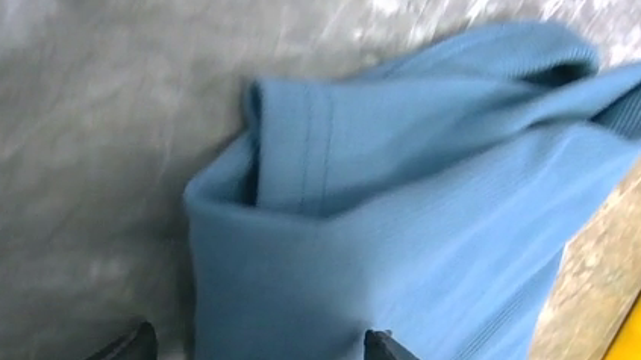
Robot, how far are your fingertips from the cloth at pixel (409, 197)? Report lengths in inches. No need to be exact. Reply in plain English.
About 2 inches straight-line.
